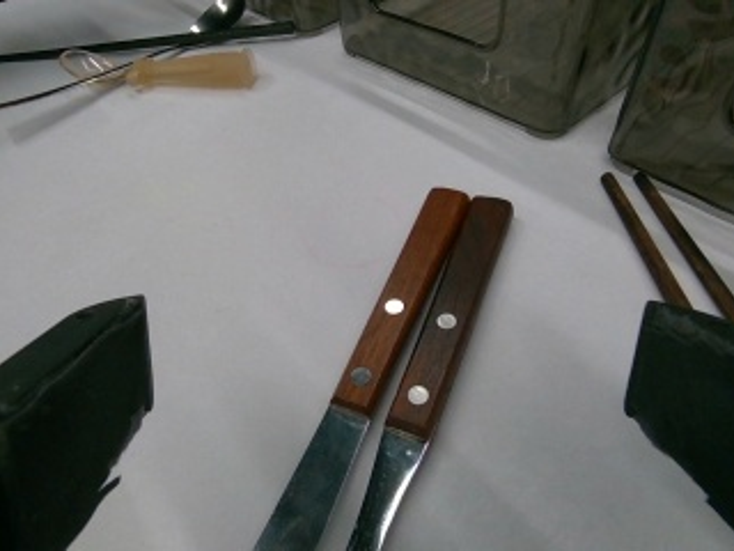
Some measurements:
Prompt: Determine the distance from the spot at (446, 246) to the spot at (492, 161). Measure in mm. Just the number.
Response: 63

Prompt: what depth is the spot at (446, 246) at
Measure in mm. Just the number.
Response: 177

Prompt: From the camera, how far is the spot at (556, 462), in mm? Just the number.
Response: 135

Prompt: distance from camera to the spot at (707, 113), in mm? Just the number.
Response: 170

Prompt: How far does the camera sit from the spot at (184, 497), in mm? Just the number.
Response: 136

